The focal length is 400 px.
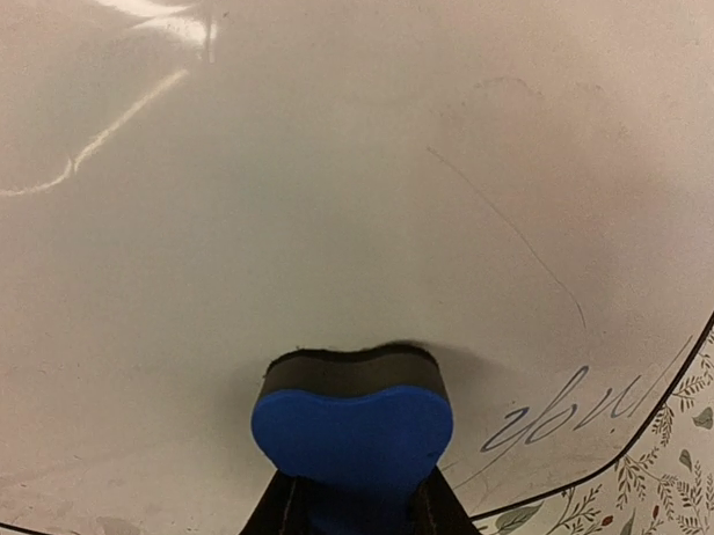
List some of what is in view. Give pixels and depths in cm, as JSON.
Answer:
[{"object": "whiteboard", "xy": [328, 160], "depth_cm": 6.2}, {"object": "eraser", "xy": [354, 432], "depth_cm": 6.8}]

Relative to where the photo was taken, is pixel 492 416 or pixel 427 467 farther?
pixel 492 416

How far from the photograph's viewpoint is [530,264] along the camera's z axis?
0.077 meters

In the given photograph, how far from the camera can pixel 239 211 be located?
64 millimetres

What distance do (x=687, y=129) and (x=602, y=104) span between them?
0.033 metres

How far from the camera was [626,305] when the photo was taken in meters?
0.091

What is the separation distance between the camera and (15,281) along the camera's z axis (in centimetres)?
6.4

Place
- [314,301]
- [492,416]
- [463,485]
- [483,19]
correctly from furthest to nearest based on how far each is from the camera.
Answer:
[463,485], [492,416], [314,301], [483,19]

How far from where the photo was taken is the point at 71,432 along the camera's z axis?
90 mm

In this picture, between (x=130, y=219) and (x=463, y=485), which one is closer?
(x=130, y=219)

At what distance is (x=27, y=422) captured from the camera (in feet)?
0.280

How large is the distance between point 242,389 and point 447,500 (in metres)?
0.050

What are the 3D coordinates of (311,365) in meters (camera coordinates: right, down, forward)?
(-0.009, 0.019, 0.076)

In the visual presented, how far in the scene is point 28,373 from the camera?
3.04 inches

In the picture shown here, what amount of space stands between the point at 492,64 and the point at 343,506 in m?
0.091

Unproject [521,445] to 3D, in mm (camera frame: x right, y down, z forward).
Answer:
(59, 64, 124)

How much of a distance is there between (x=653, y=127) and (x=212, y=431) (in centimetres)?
12.8

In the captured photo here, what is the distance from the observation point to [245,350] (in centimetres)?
7.8
